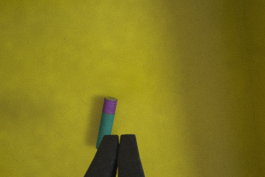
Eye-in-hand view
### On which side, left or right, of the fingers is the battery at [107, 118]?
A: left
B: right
A

